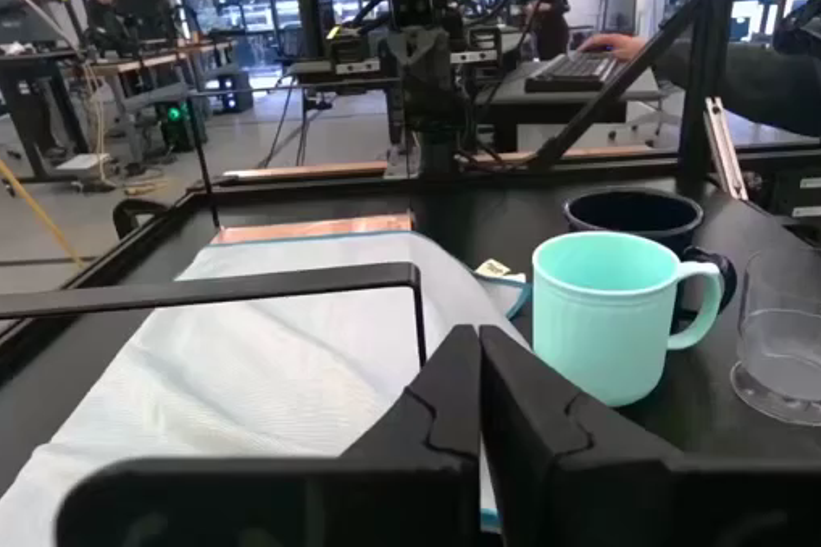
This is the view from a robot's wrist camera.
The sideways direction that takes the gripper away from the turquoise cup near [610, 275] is left.
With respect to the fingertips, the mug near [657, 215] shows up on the right side of the frame.
